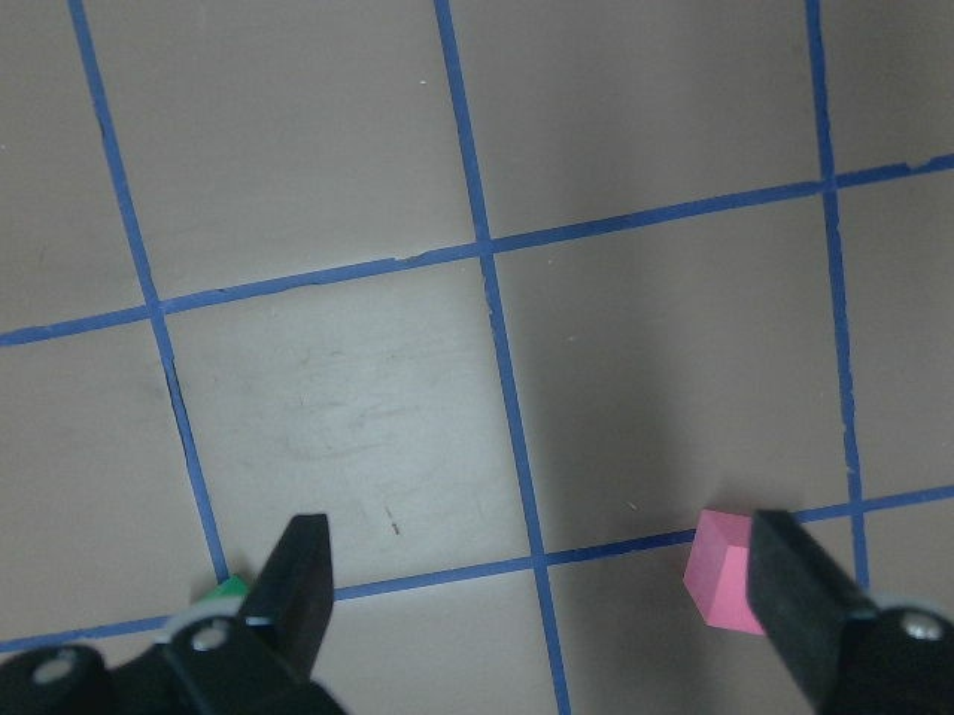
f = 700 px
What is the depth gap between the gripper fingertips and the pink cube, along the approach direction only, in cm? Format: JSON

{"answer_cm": 27.6}

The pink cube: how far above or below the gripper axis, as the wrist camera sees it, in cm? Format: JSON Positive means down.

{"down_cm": 16.4}

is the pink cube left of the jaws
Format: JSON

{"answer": false}

